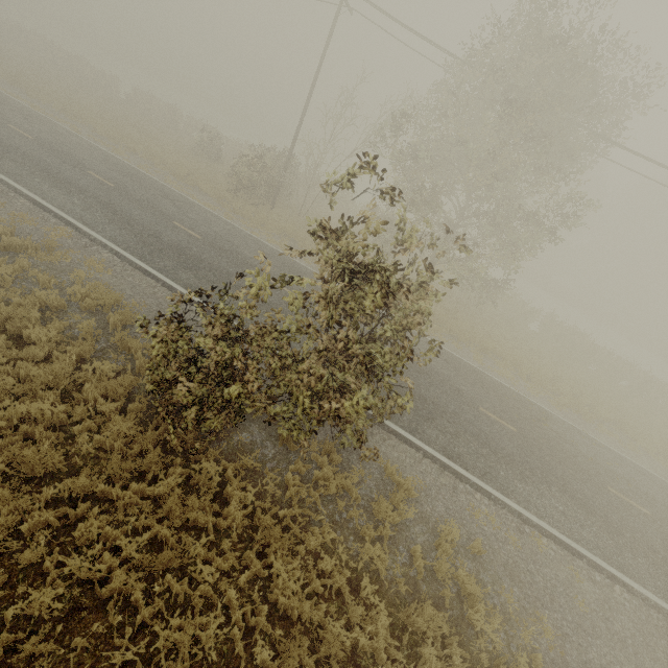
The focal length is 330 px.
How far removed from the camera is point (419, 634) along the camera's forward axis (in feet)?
20.2

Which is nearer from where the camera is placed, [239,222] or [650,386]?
[239,222]

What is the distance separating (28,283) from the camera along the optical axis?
894 cm

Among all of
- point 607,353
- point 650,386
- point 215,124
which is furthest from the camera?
point 215,124

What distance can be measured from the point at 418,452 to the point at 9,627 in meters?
8.54

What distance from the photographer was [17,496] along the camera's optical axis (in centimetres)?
543

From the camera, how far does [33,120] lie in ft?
58.9

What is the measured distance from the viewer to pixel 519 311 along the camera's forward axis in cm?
2509

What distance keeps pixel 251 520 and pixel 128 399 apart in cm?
386

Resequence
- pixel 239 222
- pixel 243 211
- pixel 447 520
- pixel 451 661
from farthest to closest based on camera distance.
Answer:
pixel 243 211 > pixel 239 222 > pixel 447 520 > pixel 451 661

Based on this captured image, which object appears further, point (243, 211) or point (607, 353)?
point (607, 353)

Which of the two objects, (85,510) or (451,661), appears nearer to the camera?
(85,510)

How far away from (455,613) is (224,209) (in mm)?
20322

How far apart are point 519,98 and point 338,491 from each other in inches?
636

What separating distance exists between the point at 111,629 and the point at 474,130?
79.1 feet

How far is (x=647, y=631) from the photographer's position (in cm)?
800

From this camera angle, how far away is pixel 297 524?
685 centimetres

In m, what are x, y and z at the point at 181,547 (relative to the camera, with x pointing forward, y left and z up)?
(5.32, 2.44, -3.40)

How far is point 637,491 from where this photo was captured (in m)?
12.4
